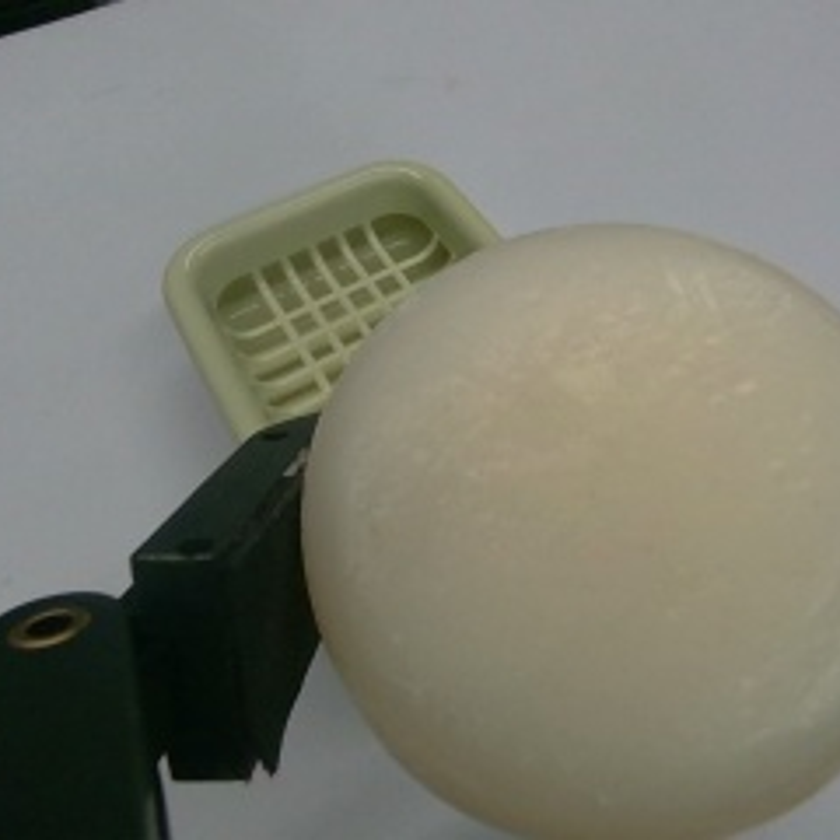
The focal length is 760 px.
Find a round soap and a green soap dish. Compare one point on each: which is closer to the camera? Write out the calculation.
Round soap: at (624, 516), depth ≈ 6.8 cm
Green soap dish: at (285, 281), depth ≈ 21.8 cm
Comparison: 6.8 < 21.8
Closer to the camera: round soap
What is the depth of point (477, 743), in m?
0.07
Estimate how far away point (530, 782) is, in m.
0.06
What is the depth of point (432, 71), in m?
0.30
